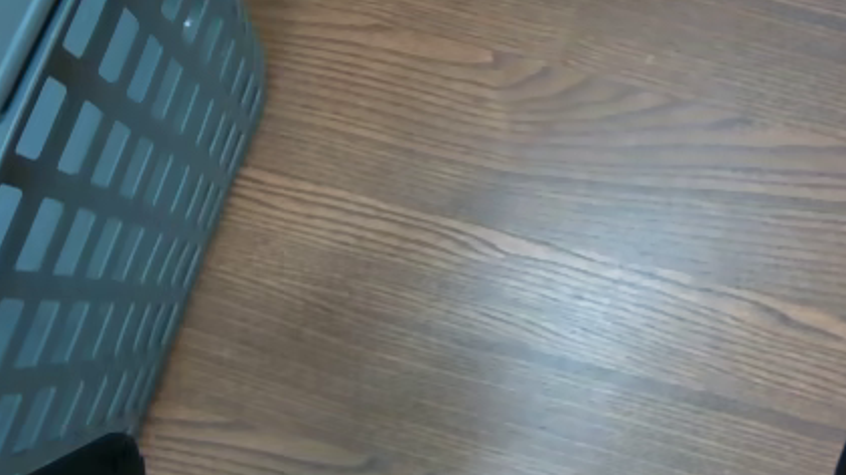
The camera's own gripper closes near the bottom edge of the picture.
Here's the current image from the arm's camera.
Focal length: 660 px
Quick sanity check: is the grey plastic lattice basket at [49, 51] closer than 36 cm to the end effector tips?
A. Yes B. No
A
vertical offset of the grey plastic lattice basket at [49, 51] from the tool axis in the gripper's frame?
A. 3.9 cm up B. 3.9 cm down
A
